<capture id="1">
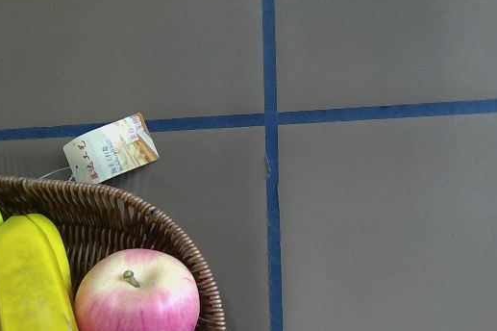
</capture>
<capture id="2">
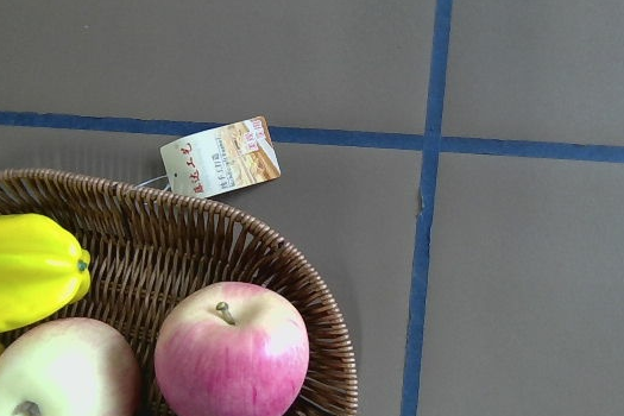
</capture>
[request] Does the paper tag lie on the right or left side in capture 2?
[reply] left
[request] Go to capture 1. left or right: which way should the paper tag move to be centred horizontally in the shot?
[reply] right
